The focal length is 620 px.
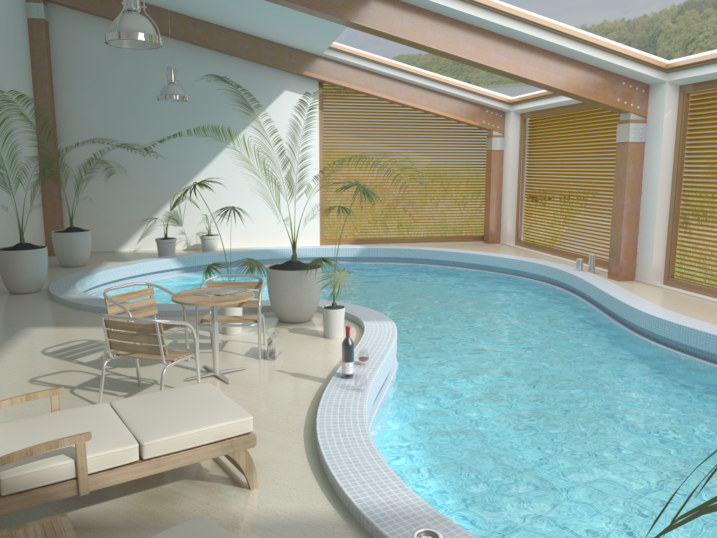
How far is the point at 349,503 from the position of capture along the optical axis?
10.8 feet

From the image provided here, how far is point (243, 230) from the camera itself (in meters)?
13.8

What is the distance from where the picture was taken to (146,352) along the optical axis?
4651 mm

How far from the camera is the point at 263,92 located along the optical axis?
13.4 m

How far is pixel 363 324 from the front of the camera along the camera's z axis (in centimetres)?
699

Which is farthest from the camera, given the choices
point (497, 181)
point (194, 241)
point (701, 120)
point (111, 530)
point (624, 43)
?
point (624, 43)

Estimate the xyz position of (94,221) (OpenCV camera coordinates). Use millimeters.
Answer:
(-5570, -1011, 13086)

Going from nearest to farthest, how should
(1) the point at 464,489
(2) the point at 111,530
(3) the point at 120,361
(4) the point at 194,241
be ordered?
(2) the point at 111,530 < (1) the point at 464,489 < (3) the point at 120,361 < (4) the point at 194,241

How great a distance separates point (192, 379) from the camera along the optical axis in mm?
5361

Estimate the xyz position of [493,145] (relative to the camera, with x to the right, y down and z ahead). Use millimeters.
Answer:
(3141, -2865, 14393)

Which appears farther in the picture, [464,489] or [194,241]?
[194,241]

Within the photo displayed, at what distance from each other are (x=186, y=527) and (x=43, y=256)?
7.72 metres

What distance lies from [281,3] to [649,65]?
5.34 metres

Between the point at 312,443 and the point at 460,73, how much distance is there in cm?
1768

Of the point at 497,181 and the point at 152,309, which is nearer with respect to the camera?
the point at 152,309

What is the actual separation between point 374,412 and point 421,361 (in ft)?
5.02

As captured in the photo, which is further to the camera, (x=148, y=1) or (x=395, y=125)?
(x=395, y=125)

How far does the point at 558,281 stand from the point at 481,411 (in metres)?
6.19

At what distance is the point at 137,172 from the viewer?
1312 cm

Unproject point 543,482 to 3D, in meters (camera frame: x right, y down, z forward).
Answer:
(1.23, 1.42, 4.14)

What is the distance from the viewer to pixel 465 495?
3.97m

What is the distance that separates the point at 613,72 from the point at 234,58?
766 cm

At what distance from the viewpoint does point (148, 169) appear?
43.2 feet
